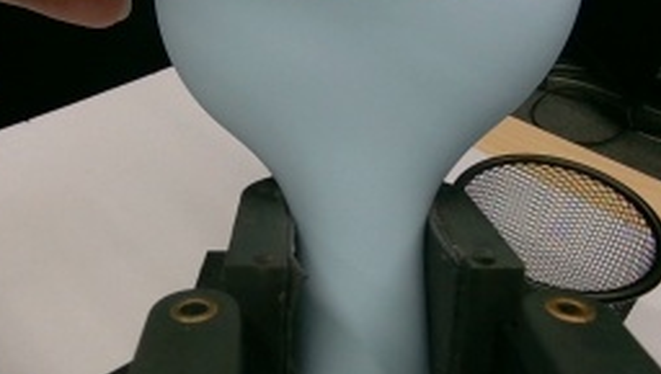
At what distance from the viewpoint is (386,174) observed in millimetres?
73

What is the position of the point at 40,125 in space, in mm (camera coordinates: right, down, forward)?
(-241, -52, 453)

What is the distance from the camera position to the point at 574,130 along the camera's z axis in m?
1.668

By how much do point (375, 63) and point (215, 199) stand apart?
0.332 metres

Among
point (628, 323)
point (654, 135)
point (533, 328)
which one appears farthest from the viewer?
point (654, 135)

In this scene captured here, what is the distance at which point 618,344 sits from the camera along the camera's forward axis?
0.064 metres

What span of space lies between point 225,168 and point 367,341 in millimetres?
354

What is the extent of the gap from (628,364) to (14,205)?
40.3 centimetres

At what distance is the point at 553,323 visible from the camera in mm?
67

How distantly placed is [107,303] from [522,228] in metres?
0.233

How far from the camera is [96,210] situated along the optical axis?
0.377m

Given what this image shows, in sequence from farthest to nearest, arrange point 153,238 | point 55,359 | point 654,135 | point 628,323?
point 654,135 → point 153,238 → point 628,323 → point 55,359

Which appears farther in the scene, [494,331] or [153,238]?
[153,238]

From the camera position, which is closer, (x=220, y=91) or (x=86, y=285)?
(x=220, y=91)

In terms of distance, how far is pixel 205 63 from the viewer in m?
0.076

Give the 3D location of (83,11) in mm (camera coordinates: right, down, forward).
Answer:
(-64, -45, 141)

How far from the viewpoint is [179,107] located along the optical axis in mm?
483

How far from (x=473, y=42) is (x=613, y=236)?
0.227 metres

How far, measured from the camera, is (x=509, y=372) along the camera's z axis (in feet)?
0.239

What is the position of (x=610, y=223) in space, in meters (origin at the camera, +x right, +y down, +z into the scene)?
(0.129, 0.017, 0.265)

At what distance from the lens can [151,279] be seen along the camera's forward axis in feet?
1.088

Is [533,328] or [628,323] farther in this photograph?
[628,323]
